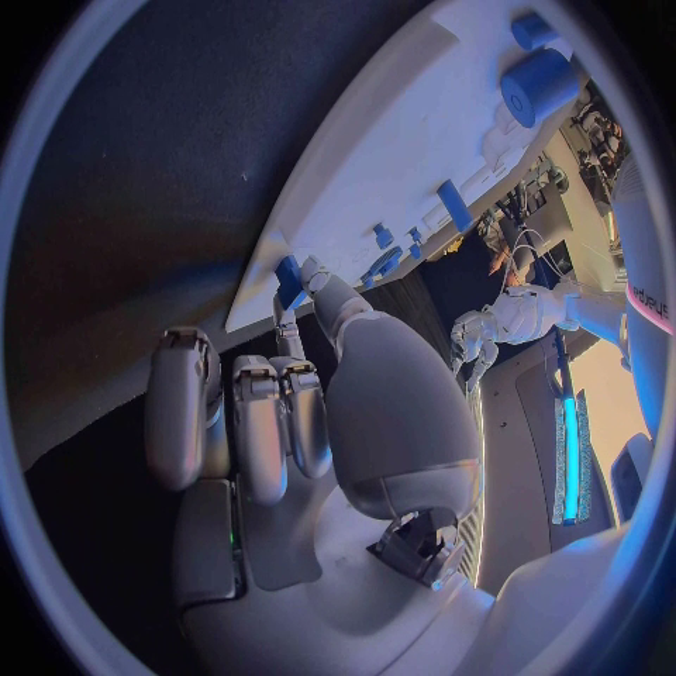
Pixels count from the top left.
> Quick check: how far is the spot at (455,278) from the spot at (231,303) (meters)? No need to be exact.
The distance is about 2.9 m.
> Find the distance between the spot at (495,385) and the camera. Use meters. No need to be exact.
Somewhere near 2.3 m.
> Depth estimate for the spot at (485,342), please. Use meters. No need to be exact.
Roughly 0.4 m from the viewpoint.
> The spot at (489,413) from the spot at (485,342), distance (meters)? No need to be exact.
It's about 2.5 m.
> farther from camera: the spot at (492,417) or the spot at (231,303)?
the spot at (492,417)
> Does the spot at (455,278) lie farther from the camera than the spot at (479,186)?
yes
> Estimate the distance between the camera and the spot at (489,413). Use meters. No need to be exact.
The depth is 1.9 m.
